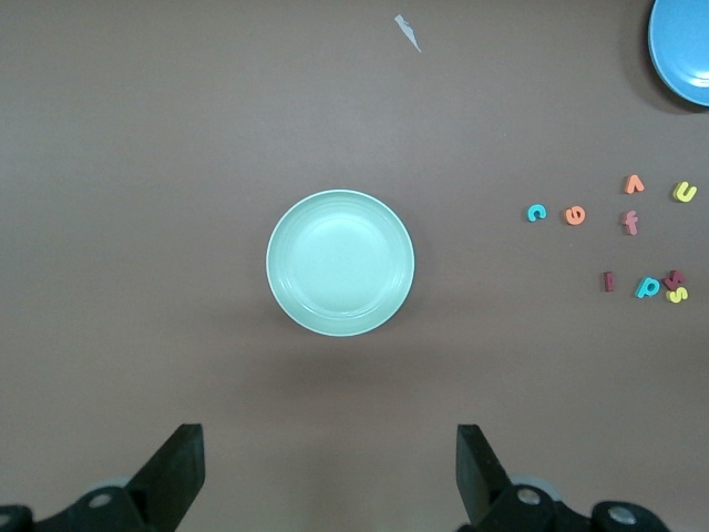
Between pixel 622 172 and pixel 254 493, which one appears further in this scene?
pixel 254 493

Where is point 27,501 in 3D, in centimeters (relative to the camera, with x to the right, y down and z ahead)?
(-49.7, 34.6, 64.2)

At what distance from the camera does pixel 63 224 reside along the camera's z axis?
583 mm

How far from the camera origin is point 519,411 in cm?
63.3

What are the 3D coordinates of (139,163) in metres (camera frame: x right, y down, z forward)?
(-0.294, -0.144, 0.573)

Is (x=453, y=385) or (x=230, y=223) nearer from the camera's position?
(x=230, y=223)

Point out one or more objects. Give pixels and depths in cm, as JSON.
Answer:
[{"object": "green plate", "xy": [340, 262], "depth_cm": 59.1}]

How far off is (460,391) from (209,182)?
461mm

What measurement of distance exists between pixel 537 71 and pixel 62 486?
90.2 centimetres

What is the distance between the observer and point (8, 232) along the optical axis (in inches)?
22.98

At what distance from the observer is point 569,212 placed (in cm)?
58.8

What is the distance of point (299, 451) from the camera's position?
63.8 centimetres

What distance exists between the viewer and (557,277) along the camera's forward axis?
1.985ft

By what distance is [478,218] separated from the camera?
0.591 m

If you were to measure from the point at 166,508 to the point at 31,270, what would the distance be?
2.037 ft

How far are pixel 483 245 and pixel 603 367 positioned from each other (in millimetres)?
258

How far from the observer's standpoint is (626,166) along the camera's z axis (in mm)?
583

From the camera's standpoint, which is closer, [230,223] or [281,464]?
[230,223]
